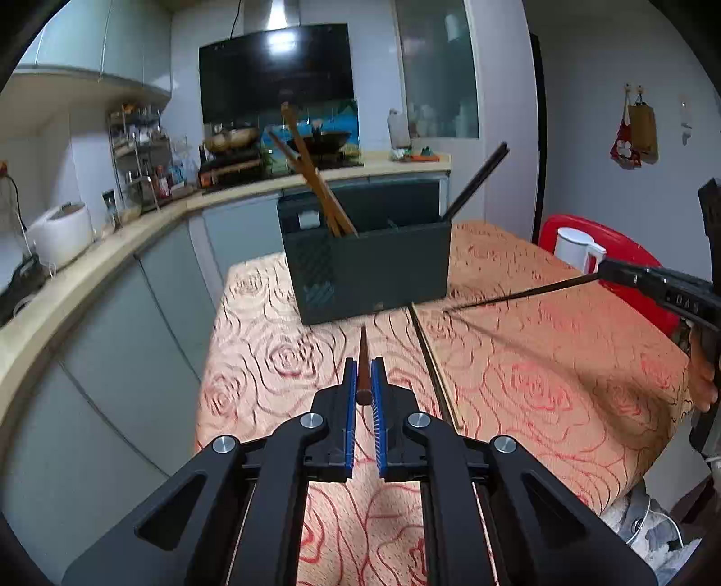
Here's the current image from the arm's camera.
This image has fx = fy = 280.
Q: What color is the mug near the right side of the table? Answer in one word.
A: White
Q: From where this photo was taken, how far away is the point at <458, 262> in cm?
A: 49.0cm.
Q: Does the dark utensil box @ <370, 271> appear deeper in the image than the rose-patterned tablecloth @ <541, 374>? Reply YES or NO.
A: YES.
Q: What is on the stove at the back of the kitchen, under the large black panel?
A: Pans
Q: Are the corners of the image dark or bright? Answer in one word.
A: Dark
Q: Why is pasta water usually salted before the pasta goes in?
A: To season the pasta
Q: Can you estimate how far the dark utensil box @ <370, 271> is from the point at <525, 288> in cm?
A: 26.4cm.
